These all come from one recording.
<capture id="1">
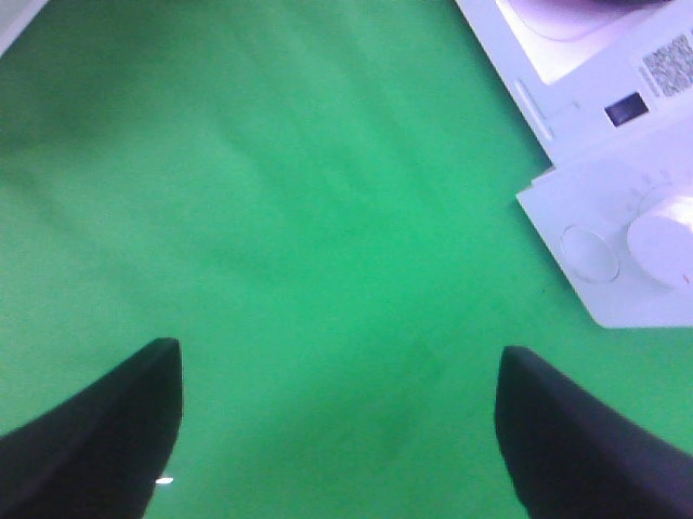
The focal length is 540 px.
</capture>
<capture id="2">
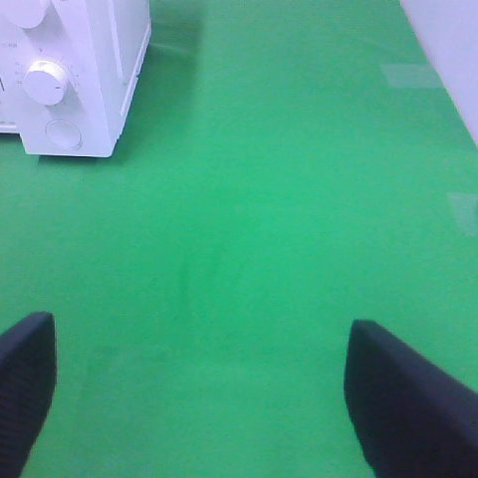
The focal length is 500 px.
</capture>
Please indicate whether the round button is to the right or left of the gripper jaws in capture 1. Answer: Right.
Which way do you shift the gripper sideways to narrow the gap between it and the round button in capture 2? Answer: Left.
